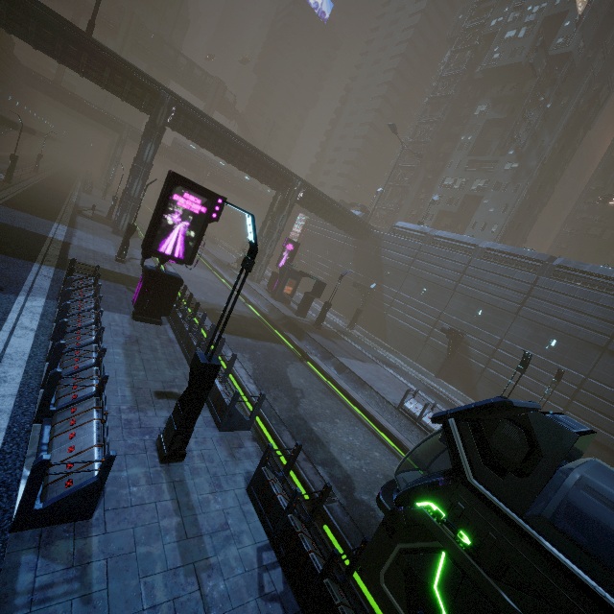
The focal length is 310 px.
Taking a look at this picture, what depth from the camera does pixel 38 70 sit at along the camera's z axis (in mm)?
61281

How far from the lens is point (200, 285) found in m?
27.4

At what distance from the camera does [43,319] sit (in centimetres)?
978

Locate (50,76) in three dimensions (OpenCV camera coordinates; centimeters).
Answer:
(-5198, -4674, 6219)

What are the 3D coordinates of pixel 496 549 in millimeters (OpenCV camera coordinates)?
(2847, 3640, 4613)

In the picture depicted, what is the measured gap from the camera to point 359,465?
11.9 metres

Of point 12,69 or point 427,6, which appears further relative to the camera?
point 427,6

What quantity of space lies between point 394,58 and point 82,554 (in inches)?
3528

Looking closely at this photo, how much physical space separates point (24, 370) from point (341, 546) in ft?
29.3

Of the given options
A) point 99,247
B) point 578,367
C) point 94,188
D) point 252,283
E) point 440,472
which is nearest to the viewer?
point 440,472

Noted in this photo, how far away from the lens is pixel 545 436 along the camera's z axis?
4738 millimetres

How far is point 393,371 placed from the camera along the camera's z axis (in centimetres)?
2409

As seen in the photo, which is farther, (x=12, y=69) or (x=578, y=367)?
(x=12, y=69)

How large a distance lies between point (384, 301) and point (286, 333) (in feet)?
60.0

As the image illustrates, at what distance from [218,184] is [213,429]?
62.1 meters

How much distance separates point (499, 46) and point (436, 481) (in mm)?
64206

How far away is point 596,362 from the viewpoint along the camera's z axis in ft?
72.7

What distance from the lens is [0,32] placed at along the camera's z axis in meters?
31.7

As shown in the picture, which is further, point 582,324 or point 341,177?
point 341,177

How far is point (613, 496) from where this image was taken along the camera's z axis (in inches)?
744

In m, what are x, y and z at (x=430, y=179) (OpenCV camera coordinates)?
(21.40, -22.06, 53.28)

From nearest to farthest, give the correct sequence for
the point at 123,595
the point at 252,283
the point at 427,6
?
the point at 123,595
the point at 252,283
the point at 427,6

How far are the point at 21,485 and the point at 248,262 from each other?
533 centimetres
